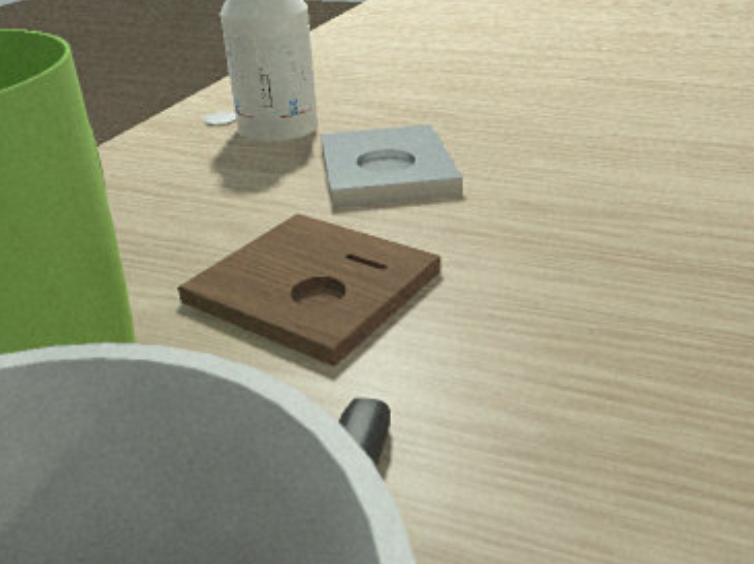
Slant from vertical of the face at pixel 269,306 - 90°
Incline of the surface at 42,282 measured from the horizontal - 89°
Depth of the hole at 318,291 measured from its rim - 0.006 m
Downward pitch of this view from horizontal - 32°
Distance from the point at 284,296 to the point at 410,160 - 0.149 m
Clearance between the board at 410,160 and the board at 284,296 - 0.026 m
